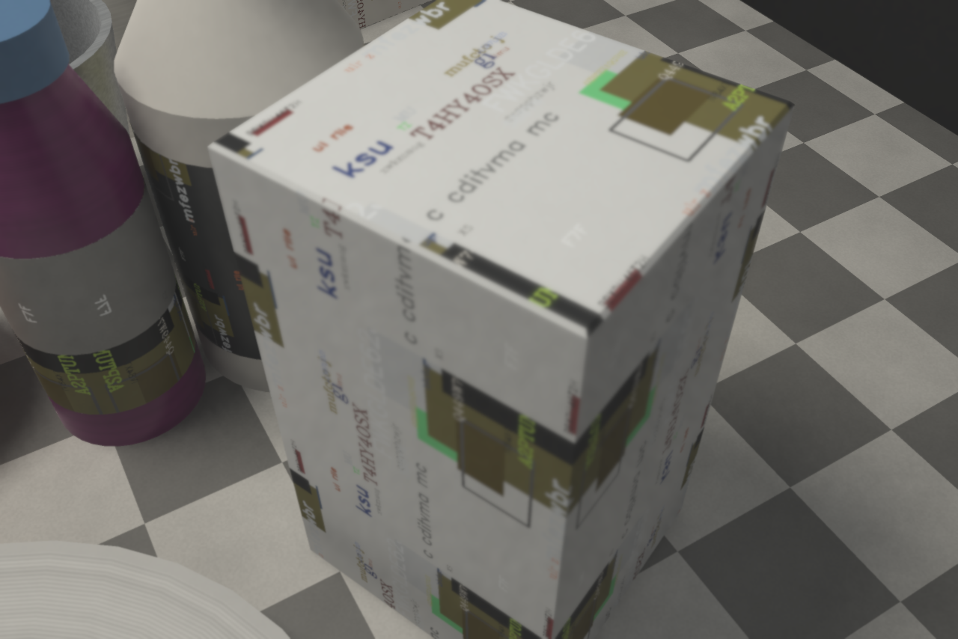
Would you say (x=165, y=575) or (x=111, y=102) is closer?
(x=165, y=575)

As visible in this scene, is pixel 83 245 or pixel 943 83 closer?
pixel 83 245

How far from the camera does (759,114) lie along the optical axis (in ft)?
0.521

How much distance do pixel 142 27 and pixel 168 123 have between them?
2.3 centimetres

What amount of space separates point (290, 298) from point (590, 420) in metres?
0.060

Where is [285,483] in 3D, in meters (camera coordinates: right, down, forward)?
(-0.054, 0.046, 0.262)

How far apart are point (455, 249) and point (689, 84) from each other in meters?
0.059

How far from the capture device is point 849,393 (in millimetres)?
284

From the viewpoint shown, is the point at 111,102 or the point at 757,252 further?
the point at 757,252

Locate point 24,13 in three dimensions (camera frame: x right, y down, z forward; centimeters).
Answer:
(-9.6, -6.4, 19.7)

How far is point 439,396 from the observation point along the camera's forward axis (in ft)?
0.514

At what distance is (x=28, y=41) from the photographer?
19.4cm

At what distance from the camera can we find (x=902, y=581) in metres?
0.241

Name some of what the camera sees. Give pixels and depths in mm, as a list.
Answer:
- box (496, 304): 132 mm

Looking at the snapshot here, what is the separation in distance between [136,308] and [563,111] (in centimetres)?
13.6

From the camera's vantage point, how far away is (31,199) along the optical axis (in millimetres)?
208

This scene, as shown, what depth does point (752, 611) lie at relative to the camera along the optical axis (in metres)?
0.235

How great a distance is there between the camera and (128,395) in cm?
25.7
